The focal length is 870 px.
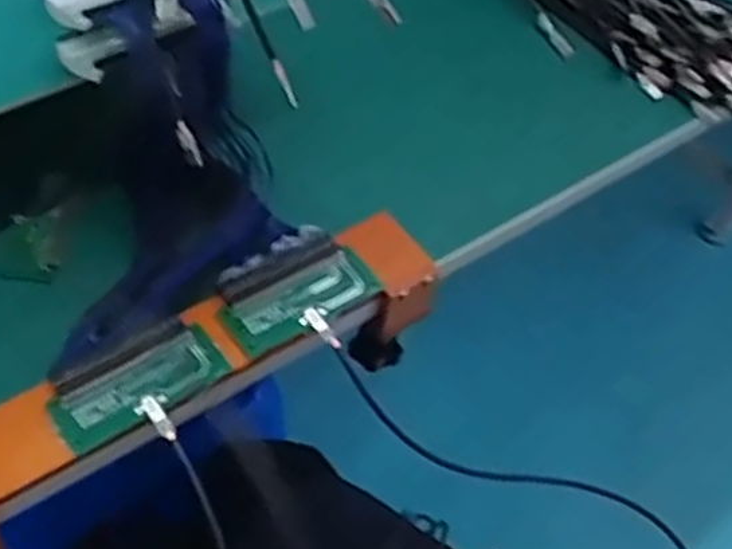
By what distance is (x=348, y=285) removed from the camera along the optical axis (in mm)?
542

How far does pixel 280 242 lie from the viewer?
546 millimetres

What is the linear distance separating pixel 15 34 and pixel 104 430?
241 millimetres

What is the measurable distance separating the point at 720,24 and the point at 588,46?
0.325 feet

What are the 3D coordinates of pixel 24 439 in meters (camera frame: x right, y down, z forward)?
(-0.184, 0.089, 0.450)

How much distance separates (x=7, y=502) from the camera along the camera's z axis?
0.440 metres

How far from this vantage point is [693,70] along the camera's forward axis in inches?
27.50

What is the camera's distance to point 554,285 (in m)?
1.176

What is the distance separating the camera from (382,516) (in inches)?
24.73

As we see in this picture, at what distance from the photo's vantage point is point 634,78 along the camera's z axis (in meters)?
0.717

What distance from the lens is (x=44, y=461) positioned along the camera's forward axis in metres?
0.446

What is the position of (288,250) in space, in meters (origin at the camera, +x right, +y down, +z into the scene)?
(-0.051, -0.015, 0.544)

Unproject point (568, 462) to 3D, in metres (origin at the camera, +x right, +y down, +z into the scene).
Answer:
(0.300, 0.285, 1.375)

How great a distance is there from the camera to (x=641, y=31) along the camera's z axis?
27.87 inches
